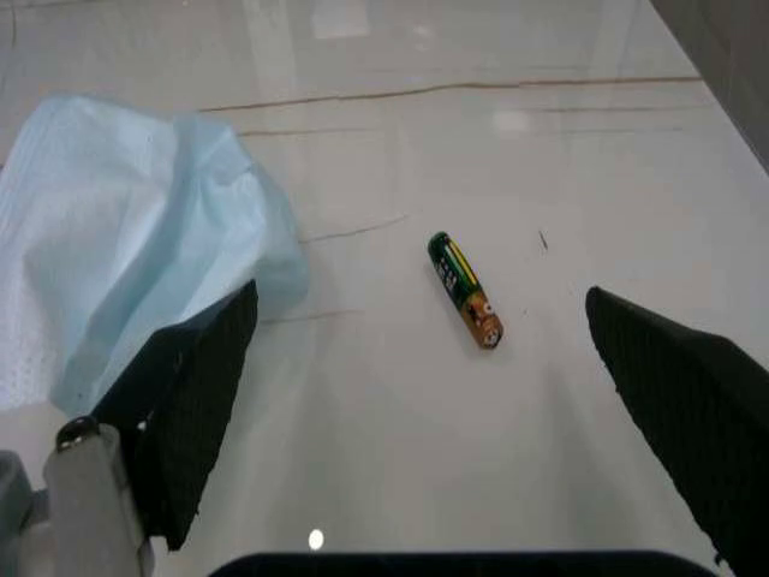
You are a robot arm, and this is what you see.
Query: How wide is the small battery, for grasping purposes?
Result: 1.2 cm
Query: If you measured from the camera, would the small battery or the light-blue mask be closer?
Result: the light-blue mask
